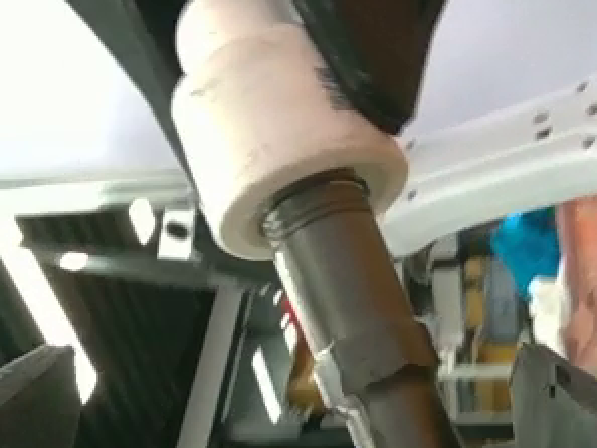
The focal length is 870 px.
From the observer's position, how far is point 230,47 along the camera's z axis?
15.6cm

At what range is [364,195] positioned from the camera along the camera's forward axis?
0.497 ft

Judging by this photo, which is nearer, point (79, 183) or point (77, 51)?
point (77, 51)

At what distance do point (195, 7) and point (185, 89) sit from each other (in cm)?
2.0

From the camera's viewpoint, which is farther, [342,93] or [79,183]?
[79,183]

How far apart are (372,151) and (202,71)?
3.5 centimetres

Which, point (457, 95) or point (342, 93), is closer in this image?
point (342, 93)

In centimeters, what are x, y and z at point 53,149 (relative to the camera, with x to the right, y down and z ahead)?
(-25.3, -7.7, 90.8)

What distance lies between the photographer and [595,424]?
0.333 feet

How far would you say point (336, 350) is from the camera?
138 mm

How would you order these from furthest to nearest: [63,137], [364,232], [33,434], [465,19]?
[63,137] → [465,19] → [364,232] → [33,434]

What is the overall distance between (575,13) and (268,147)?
2.198 feet

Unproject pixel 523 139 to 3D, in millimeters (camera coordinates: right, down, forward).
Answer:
(124, -46, 473)

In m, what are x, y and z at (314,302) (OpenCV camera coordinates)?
(0.003, 0.013, 0.143)

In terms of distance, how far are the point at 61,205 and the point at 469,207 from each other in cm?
55.6

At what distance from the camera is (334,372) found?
0.137m

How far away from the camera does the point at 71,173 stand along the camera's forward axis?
929mm

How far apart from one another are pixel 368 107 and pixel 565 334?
2.757 ft

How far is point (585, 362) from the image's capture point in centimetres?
96.2

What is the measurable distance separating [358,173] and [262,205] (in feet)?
0.058

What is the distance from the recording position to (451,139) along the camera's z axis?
0.504 metres

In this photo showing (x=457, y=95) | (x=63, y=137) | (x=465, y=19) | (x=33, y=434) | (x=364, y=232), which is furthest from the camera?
(x=63, y=137)

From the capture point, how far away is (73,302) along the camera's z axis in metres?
3.713
